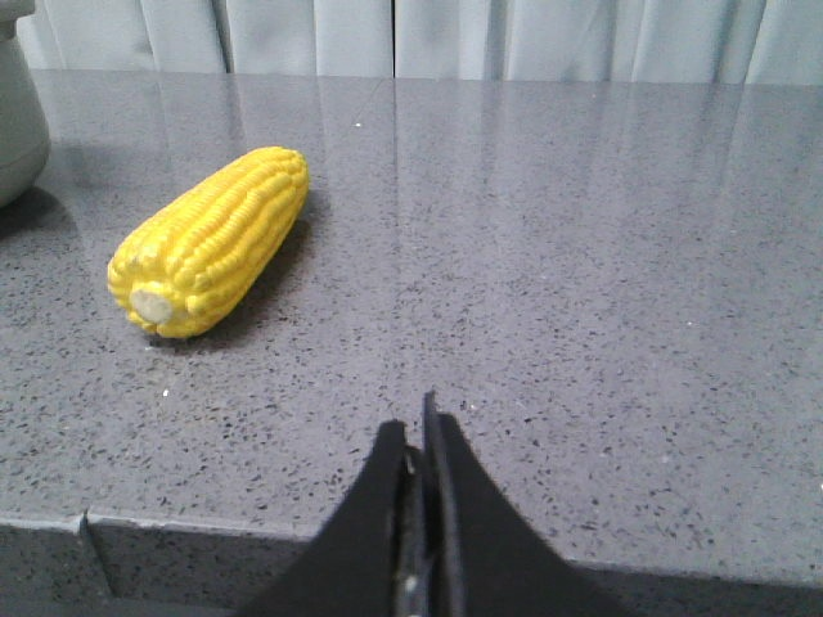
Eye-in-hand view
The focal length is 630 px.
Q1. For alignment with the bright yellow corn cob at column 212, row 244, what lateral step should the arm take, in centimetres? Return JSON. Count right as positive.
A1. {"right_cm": -8.4}

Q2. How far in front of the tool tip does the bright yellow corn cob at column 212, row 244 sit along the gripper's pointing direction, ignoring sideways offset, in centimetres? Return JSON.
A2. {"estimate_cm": 15.2}

